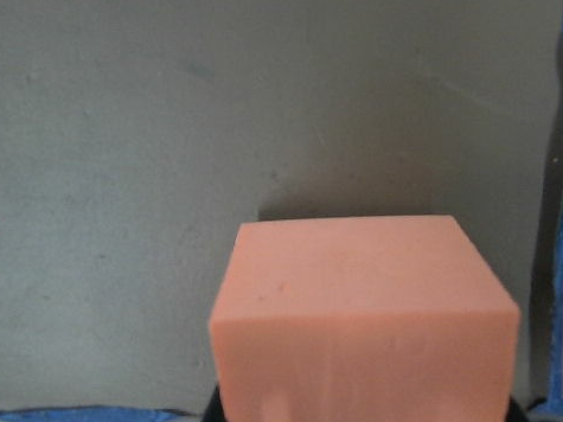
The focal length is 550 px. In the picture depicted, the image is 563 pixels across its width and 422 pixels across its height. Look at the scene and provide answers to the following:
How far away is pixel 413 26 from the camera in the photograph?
15.1 centimetres

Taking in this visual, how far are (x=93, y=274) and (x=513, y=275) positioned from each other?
0.134 meters

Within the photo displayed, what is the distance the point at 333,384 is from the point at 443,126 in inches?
3.34

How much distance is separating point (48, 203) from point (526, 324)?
157mm

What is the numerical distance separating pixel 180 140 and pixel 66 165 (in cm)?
3.6

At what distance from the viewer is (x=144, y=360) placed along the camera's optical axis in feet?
0.625

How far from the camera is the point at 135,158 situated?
0.555 feet

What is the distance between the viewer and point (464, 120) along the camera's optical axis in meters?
0.158

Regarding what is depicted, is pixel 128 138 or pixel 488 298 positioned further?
pixel 128 138

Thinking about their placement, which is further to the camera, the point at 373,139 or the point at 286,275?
the point at 373,139

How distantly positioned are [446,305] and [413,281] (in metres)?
0.011

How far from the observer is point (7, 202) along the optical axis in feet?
0.580

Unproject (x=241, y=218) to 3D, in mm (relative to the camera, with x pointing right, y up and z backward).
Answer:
(-12, -2, -172)

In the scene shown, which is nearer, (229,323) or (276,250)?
(229,323)

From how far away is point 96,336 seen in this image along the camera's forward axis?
18.9 centimetres

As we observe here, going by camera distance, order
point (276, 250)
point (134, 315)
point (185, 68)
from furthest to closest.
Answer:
point (134, 315) → point (185, 68) → point (276, 250)

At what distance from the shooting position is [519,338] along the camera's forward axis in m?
0.177

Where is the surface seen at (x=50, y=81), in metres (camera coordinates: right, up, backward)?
(-0.068, 0.038, -0.164)

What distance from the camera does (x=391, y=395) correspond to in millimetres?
111

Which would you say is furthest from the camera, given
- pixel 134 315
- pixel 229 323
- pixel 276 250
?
pixel 134 315

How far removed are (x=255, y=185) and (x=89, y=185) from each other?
0.168 ft

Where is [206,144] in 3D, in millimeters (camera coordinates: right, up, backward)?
(-22, 20, -166)

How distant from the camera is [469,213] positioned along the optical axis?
0.545ft
